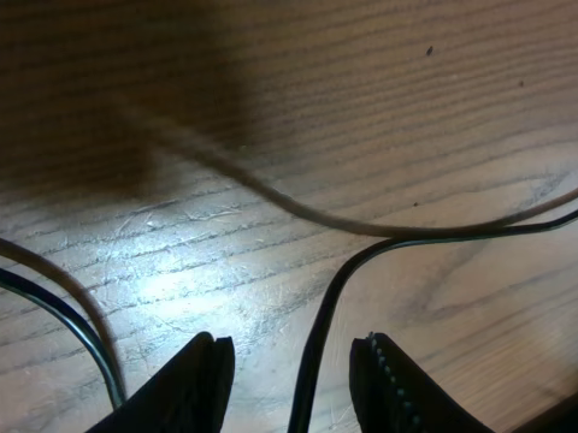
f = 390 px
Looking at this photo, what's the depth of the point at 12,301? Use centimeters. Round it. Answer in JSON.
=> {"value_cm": 12}
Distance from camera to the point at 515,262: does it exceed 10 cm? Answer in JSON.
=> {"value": true}
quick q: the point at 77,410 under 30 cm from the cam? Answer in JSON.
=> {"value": true}
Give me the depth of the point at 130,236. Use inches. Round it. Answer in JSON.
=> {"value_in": 5}
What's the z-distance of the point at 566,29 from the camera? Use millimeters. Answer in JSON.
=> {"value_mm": 161}
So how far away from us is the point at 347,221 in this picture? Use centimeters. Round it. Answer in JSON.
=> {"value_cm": 15}
